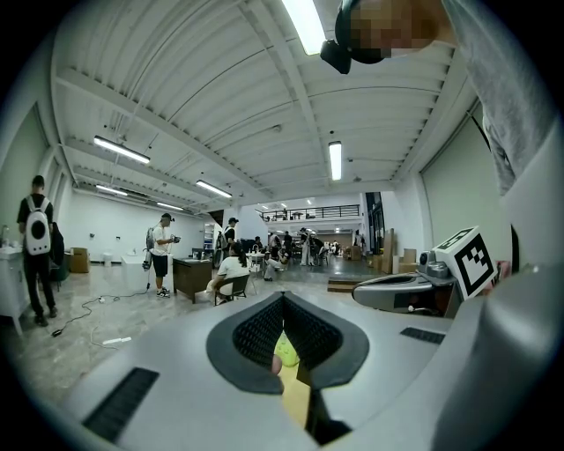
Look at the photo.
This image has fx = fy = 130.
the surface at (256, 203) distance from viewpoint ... 457.6 centimeters
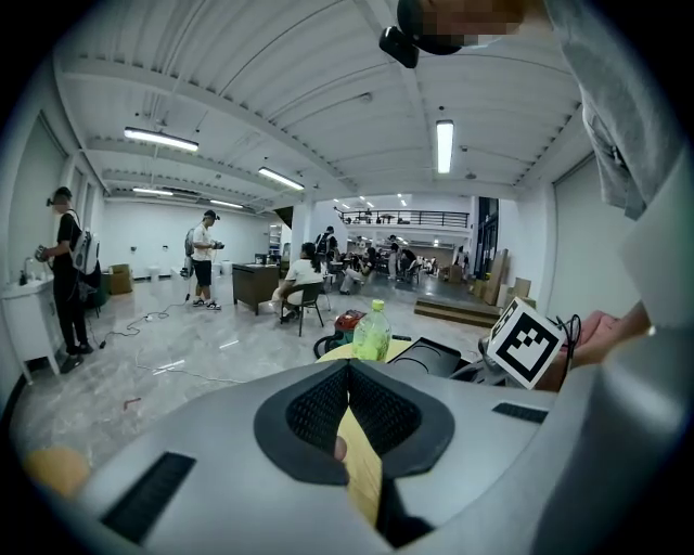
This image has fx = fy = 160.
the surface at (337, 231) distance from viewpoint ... 559.6 centimeters
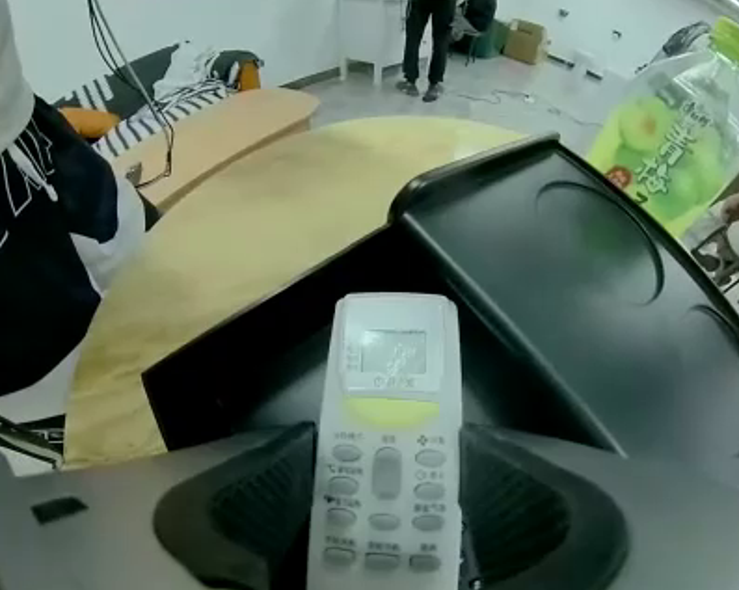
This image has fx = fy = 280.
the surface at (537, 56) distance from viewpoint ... 318.9 centimeters
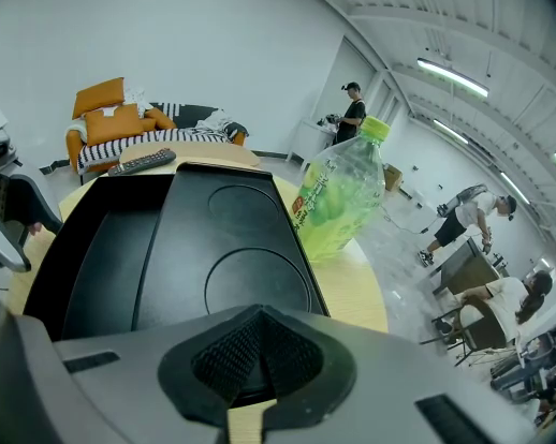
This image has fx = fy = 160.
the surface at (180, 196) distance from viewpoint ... 15.5 centimeters
